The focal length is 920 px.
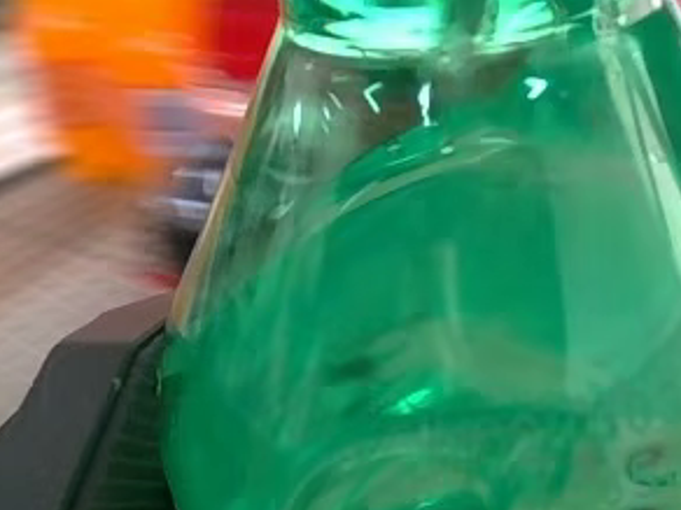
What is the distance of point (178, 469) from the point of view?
0.073 metres

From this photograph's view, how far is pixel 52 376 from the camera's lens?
2.96 inches

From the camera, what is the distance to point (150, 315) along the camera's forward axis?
0.271 feet

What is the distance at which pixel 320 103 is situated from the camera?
68 mm

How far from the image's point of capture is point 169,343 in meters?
0.077

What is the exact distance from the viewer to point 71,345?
0.258 feet

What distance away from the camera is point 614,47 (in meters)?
0.063
